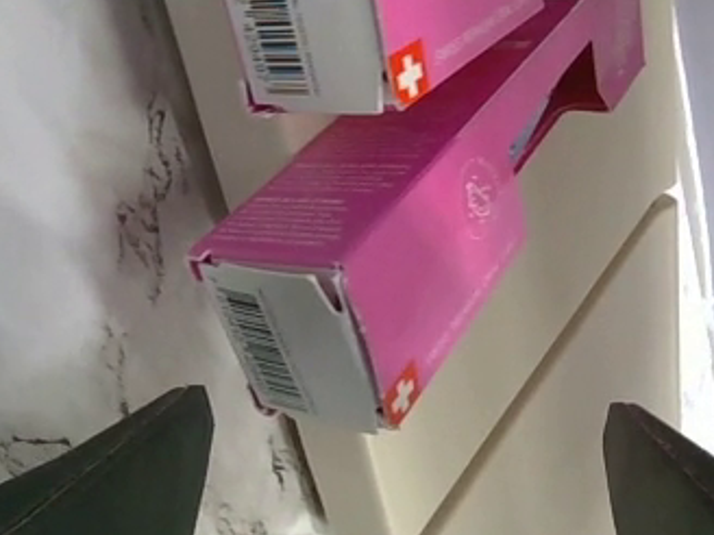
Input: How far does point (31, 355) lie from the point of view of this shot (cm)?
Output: 16
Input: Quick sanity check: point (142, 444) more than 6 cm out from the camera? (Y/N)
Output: Y
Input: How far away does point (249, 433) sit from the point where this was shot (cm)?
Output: 21
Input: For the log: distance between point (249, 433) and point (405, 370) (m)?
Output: 0.09
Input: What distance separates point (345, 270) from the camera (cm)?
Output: 12
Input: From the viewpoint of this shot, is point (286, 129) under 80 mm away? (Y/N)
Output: N
